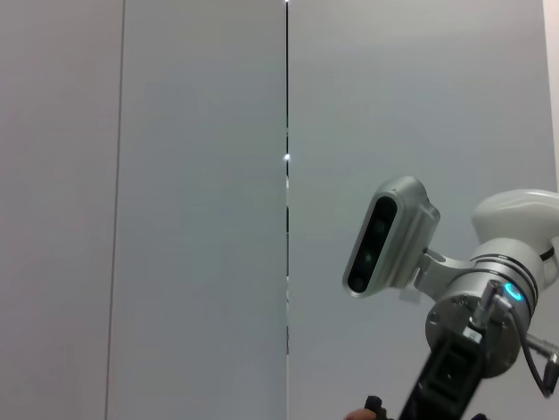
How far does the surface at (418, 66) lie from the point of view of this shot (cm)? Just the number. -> 87.5
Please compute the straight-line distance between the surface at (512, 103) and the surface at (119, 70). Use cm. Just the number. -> 57.5
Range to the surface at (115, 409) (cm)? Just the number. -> 54.1
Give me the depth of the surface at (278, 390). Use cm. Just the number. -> 85.4
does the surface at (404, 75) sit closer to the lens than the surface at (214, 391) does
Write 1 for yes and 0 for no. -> 0
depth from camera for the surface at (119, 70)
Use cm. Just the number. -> 57.7
